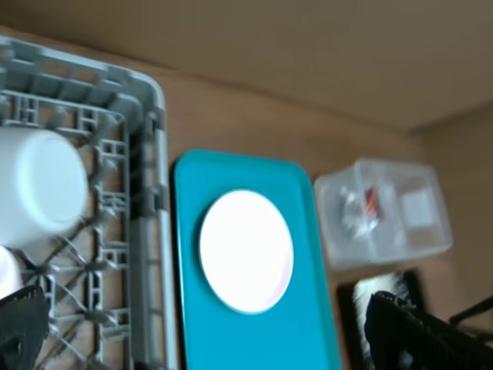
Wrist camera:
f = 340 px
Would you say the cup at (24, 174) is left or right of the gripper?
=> Left.
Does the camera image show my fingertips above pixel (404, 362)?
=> Yes.
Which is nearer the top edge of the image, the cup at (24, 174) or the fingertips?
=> The cup at (24, 174).
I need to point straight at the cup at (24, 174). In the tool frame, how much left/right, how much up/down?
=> 6.1 inches to the left, 1.6 inches down.
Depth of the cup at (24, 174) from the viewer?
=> 10.9 inches.
